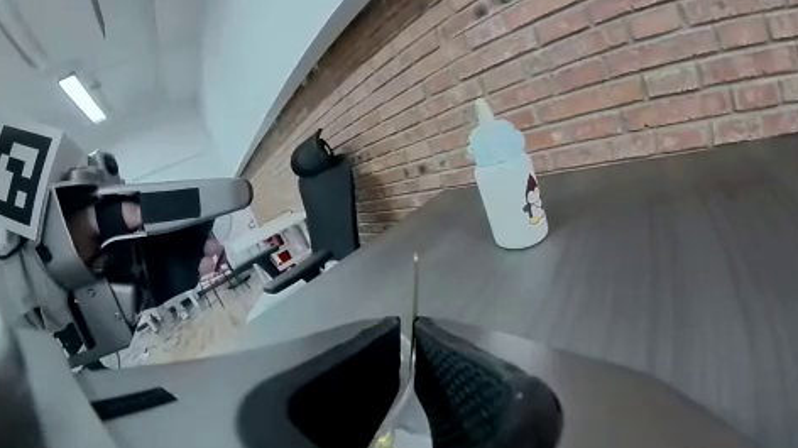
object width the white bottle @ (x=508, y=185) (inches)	3.1
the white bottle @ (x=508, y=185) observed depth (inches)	13.1
